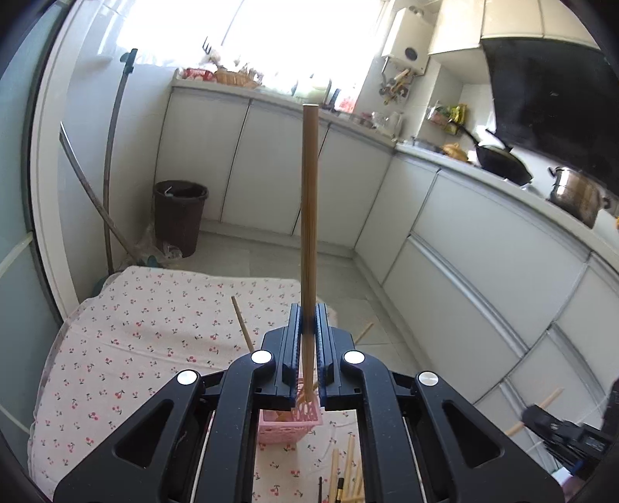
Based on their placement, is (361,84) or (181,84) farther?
(361,84)

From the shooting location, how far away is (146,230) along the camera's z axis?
849mm

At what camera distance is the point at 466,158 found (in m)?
1.15

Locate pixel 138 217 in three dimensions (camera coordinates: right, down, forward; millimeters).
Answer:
(-777, -159, 874)

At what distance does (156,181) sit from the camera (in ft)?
3.26

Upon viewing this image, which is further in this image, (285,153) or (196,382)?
(285,153)

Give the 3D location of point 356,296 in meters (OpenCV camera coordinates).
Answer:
(0.237, 0.224, 1.180)

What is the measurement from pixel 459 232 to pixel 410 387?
2.838 ft

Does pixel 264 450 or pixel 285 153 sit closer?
pixel 264 450

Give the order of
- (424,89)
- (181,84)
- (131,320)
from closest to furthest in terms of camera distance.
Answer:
(131,320) → (181,84) → (424,89)

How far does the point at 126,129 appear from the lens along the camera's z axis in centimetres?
55.4

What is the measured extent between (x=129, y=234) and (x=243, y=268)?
22.09 inches

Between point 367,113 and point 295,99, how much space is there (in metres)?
0.54

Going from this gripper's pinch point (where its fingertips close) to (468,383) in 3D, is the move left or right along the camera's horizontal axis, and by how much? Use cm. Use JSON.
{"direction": "right", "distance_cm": 52.9}

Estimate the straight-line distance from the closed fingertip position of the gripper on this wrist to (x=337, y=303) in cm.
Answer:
97.5

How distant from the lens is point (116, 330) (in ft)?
1.03

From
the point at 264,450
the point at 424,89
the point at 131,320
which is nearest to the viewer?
the point at 264,450

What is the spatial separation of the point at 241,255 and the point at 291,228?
12.68 inches

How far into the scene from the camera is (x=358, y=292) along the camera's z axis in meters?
1.22

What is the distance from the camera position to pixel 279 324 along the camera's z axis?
0.49 metres

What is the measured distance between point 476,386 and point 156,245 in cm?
133.1

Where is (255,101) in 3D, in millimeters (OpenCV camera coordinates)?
(-250, -697, 925)

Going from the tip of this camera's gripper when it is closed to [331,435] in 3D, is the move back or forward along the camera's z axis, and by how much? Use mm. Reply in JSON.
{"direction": "forward", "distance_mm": 172}

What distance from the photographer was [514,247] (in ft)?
1.72

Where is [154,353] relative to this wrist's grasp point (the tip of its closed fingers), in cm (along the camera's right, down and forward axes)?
(-26.7, 13.9, 19.0)

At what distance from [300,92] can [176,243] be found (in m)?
1.21

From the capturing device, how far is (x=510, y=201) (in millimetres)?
548
